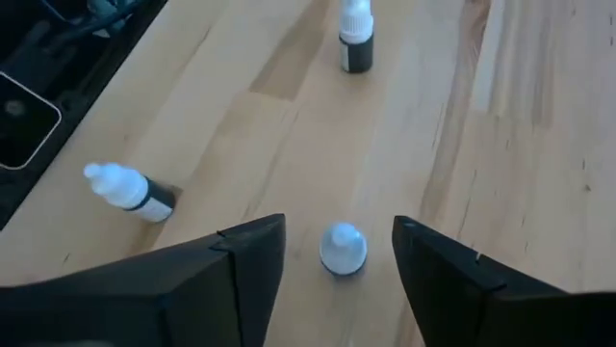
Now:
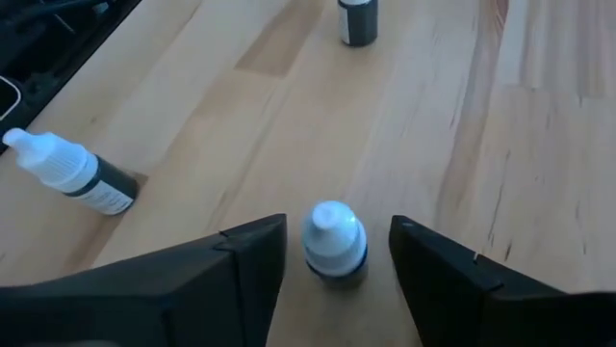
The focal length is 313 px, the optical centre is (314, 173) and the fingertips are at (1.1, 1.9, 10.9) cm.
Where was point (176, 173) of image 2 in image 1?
[206, 186]
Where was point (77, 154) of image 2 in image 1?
[134, 179]
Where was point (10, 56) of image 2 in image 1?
[49, 80]
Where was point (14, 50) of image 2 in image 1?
[51, 74]
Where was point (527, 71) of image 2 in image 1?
[495, 101]
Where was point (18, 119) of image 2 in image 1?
[60, 135]
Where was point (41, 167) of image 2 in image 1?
[112, 192]
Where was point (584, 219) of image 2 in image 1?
[528, 223]
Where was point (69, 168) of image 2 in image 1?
[130, 191]
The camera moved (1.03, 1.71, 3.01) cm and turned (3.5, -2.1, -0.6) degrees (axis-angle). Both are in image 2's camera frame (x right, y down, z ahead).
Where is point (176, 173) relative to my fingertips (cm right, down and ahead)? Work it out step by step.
Same point in image 1: (206, 186)
Lens distortion: small
Corrected for the turn = (206, 186) rotated by (-3.5, 2.1, 0.6) degrees = (218, 204)
Parallax in x = 218 - 176 = 42 px
Pixels from centre = 218 - 314 = -96 px
Depth = (focal length × move right - pixels from centre × move ahead) / parallax = (313 × 1.03 - (-96) × 3.01) / 42 = (322.39 - (-288.96)) / 42 = 611.35 / 42 = 14.6 cm
Right of the camera = (x - centre x) × depth / focal length = (176 - 314) × 14.6 / 313 = -6.4 cm
Down from the camera = (y - centre y) × depth / focal length = (173 - 173) × 14.6 / 313 = 0.0 cm
Offset = (right, down, depth) - fingertips = (-6.4, 0.0, 14.6) - (1.1, 1.9, 10.9) = (-7.5, -1.9, 3.7) cm
Between the fingers? no
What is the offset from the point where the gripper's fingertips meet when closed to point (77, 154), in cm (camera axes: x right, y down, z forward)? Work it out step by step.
Same point in image 1: (134, 179)
Lens distortion: small
Corrected for the turn = (134, 179) rotated by (-3.5, 2.1, 0.6) degrees = (148, 196)
Parallax in x = 148 - 77 = 71 px
Pixels from centre = 148 - 314 = -166 px
Depth = (focal length × move right - pixels from centre × move ahead) / parallax = (313 × 1.03 - (-166) × 3.01) / 71 = (322.39 - (-499.66)) / 71 = 822.05 / 71 = 11.6 cm
Right of the camera = (x - centre x) × depth / focal length = (77 - 314) × 11.6 / 313 = -8.8 cm
Down from the camera = (y - centre y) × depth / focal length = (154 - 173) × 11.6 / 313 = -0.7 cm
Offset = (right, down, depth) - fingertips = (-8.8, -0.7, 11.6) - (1.1, 1.9, 10.9) = (-9.9, -2.6, 0.7) cm
Between the fingers? no
